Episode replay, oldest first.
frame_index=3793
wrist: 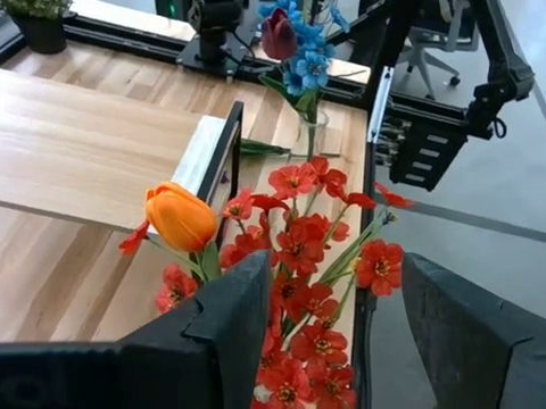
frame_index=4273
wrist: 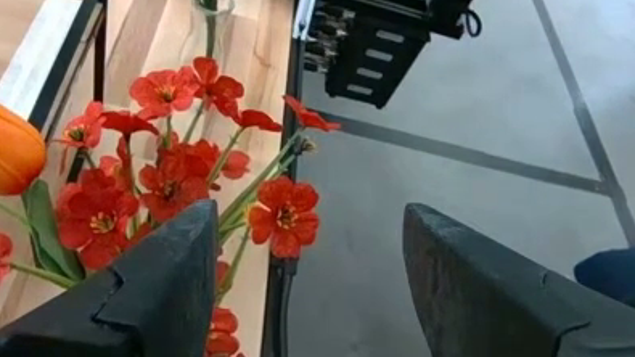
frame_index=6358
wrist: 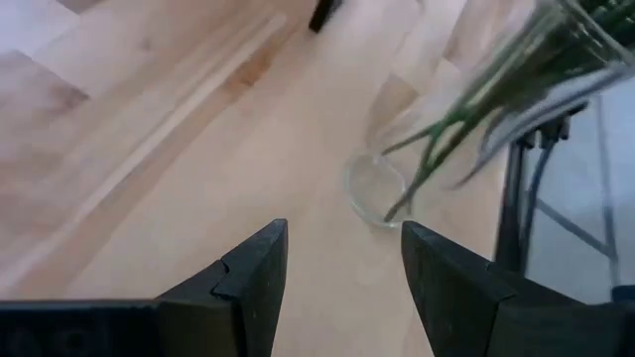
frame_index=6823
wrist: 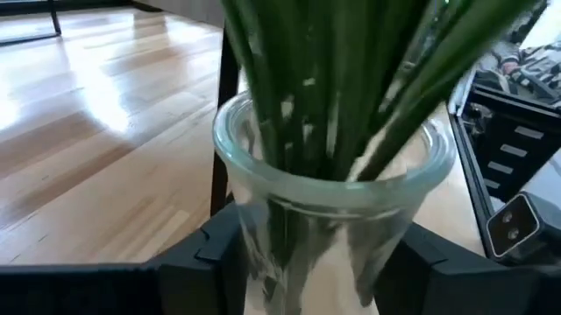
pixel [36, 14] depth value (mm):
496
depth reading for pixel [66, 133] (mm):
259
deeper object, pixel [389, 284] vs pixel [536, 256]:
pixel [536, 256]
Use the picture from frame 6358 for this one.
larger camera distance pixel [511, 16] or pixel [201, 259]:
pixel [511, 16]
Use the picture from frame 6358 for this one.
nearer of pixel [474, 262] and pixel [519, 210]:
pixel [474, 262]
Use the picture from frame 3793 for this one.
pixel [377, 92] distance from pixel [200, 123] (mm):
425
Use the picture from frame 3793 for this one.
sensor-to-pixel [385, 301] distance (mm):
1436
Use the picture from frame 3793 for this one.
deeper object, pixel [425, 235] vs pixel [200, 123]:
pixel [425, 235]
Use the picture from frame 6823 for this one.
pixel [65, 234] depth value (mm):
181
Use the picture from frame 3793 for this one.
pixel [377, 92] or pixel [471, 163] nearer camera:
pixel [377, 92]
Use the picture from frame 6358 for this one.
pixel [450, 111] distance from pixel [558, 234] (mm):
1828
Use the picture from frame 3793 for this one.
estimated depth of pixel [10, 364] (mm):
37
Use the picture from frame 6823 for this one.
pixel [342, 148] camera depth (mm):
64
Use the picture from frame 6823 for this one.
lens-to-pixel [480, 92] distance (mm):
549
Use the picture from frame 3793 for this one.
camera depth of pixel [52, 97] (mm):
490
